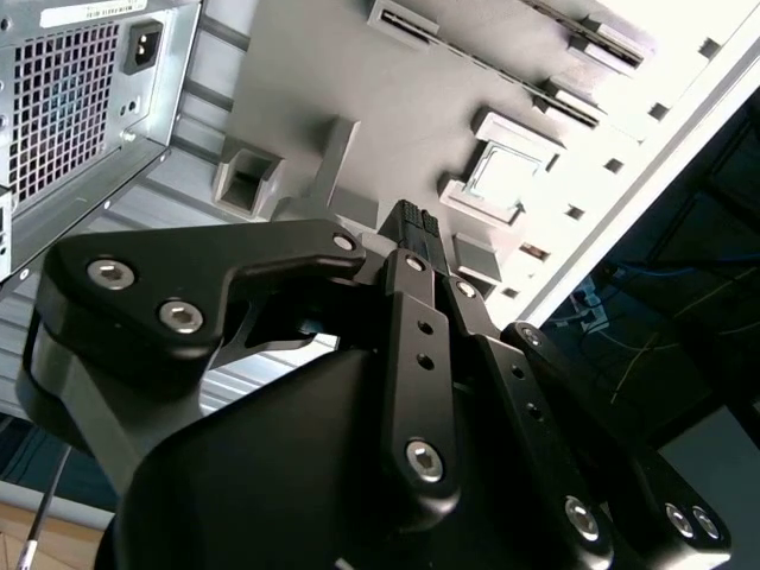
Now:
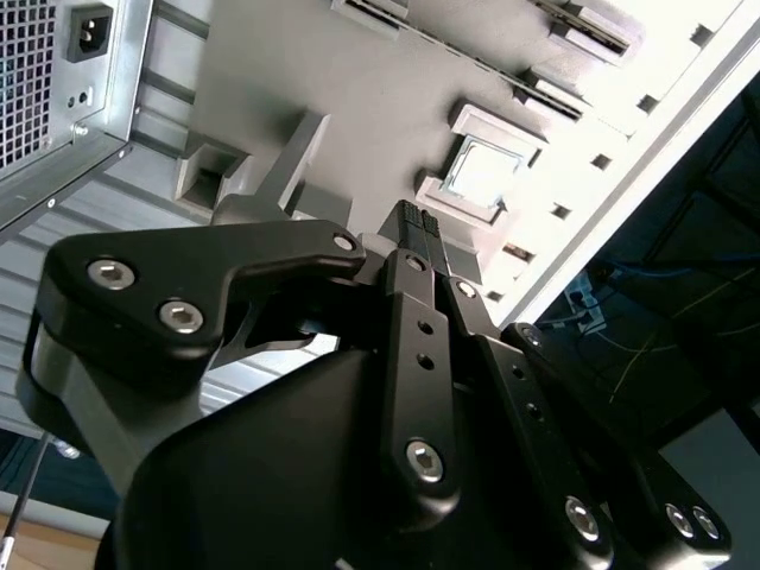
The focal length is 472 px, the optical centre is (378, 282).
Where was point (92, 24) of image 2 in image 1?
[144, 38]
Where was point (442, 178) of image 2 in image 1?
[465, 181]
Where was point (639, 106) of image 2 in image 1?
[650, 113]
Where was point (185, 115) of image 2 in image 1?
[223, 122]
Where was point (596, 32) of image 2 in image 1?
[613, 47]
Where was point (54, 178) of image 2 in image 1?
[108, 182]
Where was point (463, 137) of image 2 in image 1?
[486, 142]
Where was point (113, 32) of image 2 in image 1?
[161, 45]
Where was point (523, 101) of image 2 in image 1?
[543, 110]
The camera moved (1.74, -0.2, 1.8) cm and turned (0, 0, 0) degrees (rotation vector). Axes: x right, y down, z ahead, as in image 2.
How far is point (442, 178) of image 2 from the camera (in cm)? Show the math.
In image 1: (465, 181)
Lens distortion: small
Corrected for the turn = (465, 181) rotated by (0, 0, 0) degrees = (465, 181)
Shift in x = 465 − 442 = 23 px
Pixels from centre = 465 − 378 = 87 px
Depth = (focal length × move right − pixels from centre × move ahead) ÷ shift = (472 × 1.74 − 87 × 1.8) ÷ 23 = (821.28 − 156.6) ÷ 23 = 664.68 ÷ 23 = 28.9 cm
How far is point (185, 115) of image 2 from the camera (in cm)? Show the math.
In image 1: (223, 122)
Lens distortion: small
Corrected for the turn = (223, 122) rotated by (0, 0, 0) degrees = (223, 122)
Shift in x = 223 − 185 = 38 px
Pixels from centre = 223 − 378 = -155 px
Depth = (focal length × move right − pixels from centre × move ahead) ÷ shift = (472 × 1.74 − (-155) × 1.8) ÷ 38 = (821.28 − (-279)) ÷ 38 = 1100.28 ÷ 38 = 29.0 cm
